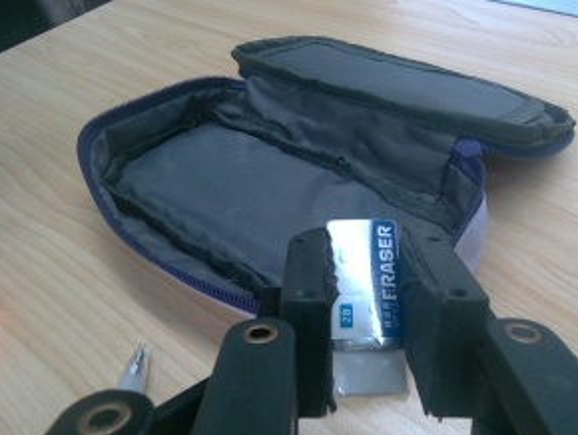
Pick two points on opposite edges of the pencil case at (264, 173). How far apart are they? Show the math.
Real span: about 26.4 cm
Endpoints: (98, 205), (568, 115)
Span in pixels = sqrt((568 - 98)^2 + (205 - 115)^2) = 479 px
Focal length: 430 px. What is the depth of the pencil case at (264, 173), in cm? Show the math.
Depth = focal length * real span / span in pixels = 430 * 26.4 / 479 = 23.7 cm
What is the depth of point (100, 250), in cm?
24.5
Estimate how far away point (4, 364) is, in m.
0.204
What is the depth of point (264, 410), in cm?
5.4
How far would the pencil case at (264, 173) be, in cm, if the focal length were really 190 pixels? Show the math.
Depth = focal length * real span / span in pixels = 190 * 26.4 / 479 = 10.5 cm
